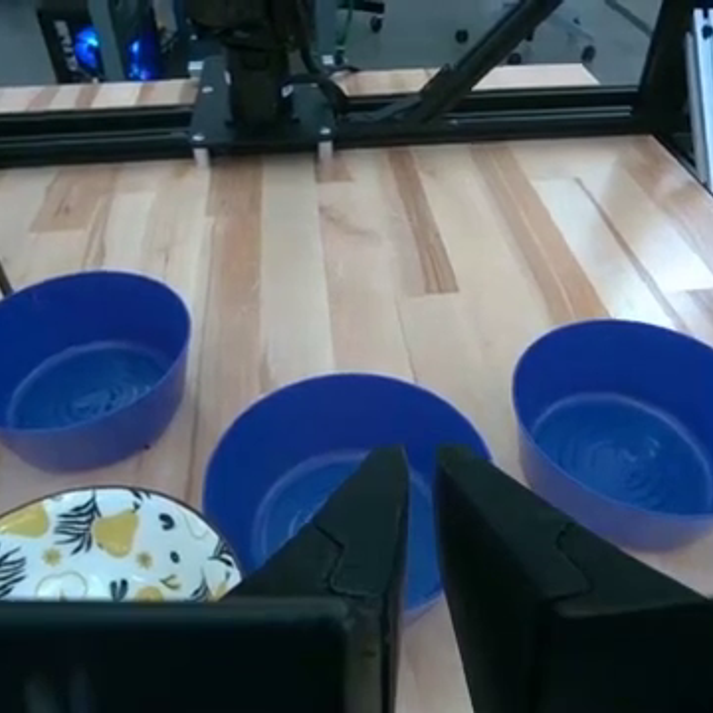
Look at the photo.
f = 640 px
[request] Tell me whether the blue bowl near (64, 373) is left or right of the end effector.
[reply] Left
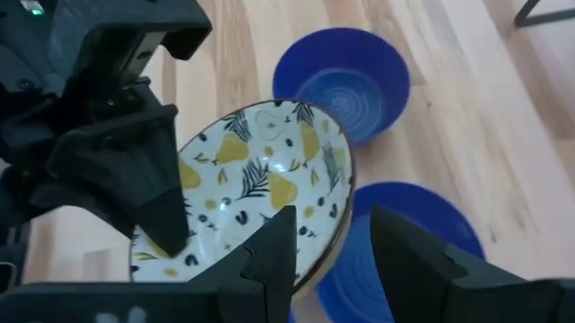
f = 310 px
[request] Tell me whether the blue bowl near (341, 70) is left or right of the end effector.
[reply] Right
